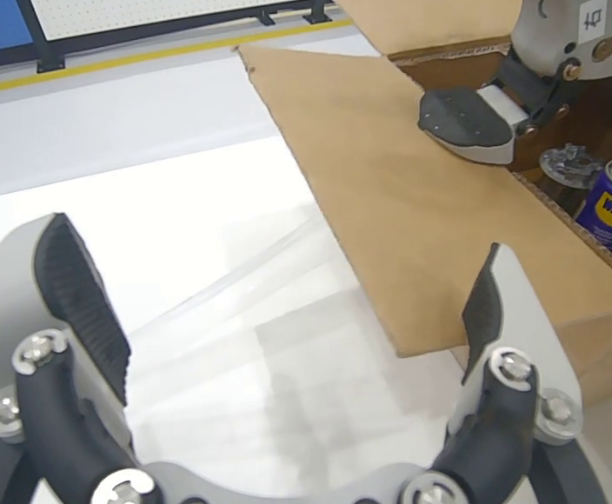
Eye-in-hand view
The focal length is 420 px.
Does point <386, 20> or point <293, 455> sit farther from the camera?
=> point <386, 20>
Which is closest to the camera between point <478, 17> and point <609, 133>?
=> point <478, 17>
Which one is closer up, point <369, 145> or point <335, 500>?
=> point <335, 500>
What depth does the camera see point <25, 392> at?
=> about 0.068 metres
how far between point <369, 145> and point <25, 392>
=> about 0.188 metres
